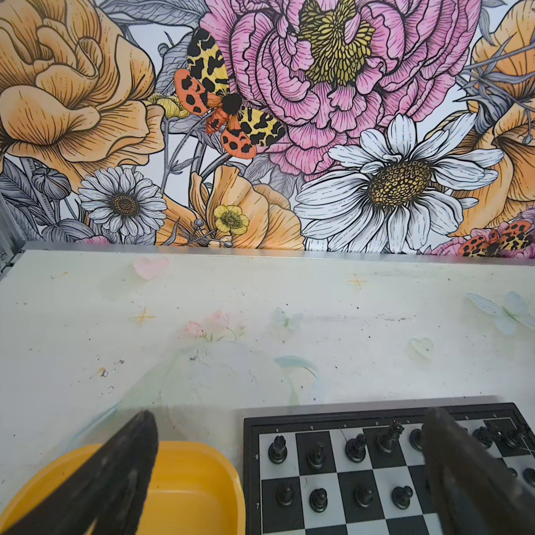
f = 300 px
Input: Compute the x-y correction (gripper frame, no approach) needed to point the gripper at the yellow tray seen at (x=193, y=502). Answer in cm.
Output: left by 8.3 centimeters, down by 20.8 centimeters
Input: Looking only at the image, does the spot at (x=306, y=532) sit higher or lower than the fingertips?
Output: lower
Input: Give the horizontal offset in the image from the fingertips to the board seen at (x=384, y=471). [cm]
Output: right by 9.1 centimeters
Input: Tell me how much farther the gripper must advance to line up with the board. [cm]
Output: 11.0 centimeters
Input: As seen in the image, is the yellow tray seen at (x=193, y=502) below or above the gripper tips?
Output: below
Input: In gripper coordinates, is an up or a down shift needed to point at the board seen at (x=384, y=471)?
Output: down
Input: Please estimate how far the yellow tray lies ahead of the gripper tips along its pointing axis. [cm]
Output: 8.5 centimeters
